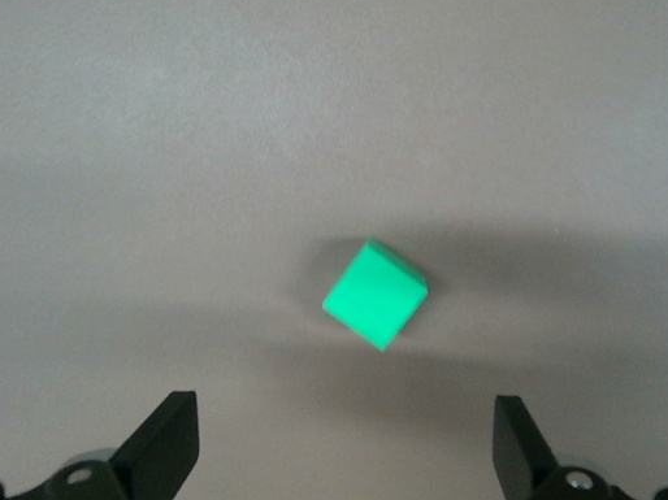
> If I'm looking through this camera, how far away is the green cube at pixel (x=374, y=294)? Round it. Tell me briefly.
That's 23 cm.
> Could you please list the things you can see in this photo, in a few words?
A green cube, two black gripper fingers, a grey surface
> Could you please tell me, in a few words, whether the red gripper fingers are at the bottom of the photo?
They are at the bottom, but black
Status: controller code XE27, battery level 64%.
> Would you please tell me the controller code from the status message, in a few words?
Controller code XE27
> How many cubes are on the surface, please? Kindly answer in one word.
One
